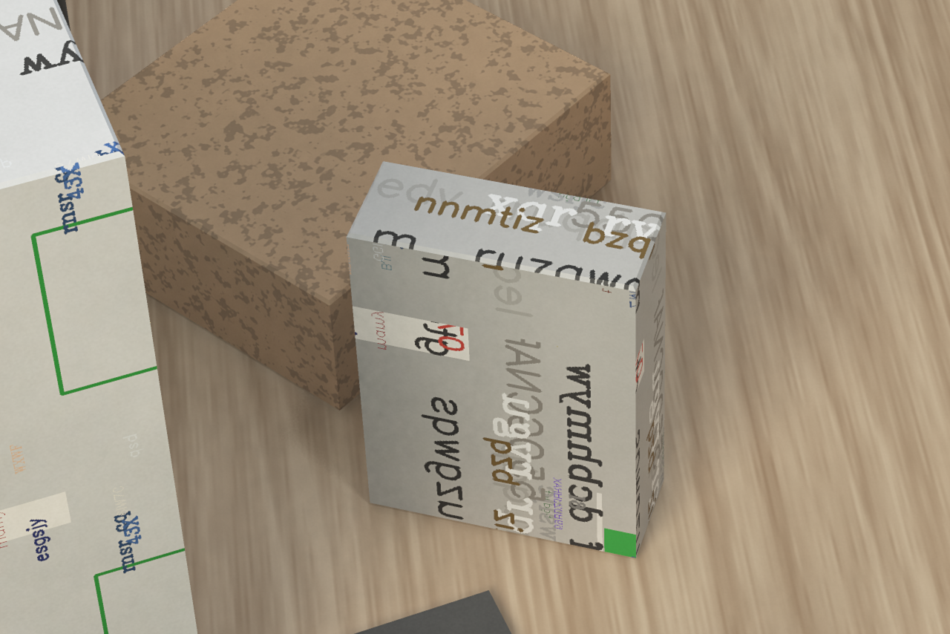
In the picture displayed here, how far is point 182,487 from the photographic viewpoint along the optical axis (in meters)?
0.802

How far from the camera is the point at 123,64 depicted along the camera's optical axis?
91.9 centimetres

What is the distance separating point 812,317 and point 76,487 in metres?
0.268

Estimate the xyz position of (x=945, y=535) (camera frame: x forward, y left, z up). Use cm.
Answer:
(78.1, -11.5, -5.3)

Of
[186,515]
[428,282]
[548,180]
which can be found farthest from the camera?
[548,180]

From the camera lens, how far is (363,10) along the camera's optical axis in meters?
0.871

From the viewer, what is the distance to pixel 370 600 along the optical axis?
2.538ft

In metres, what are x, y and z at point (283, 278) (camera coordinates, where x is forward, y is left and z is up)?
(0.799, 0.048, 0.010)

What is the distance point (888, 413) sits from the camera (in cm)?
81.1

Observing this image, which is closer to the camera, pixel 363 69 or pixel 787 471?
pixel 787 471

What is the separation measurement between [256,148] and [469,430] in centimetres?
11.3

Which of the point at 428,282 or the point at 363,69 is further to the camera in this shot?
the point at 363,69

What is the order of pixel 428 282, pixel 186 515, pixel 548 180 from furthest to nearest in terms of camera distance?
1. pixel 548 180
2. pixel 186 515
3. pixel 428 282

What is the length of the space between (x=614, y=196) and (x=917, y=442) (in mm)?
119

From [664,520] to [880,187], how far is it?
13.5 centimetres

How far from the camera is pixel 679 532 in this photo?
2.576 feet

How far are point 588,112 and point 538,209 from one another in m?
0.120

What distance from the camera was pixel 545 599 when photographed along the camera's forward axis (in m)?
0.772

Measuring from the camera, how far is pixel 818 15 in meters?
0.923

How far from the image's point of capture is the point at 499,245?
28.57 inches

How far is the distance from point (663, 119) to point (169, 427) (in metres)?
0.173

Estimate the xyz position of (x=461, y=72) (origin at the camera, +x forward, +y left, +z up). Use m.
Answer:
(0.851, 0.004, 0.065)
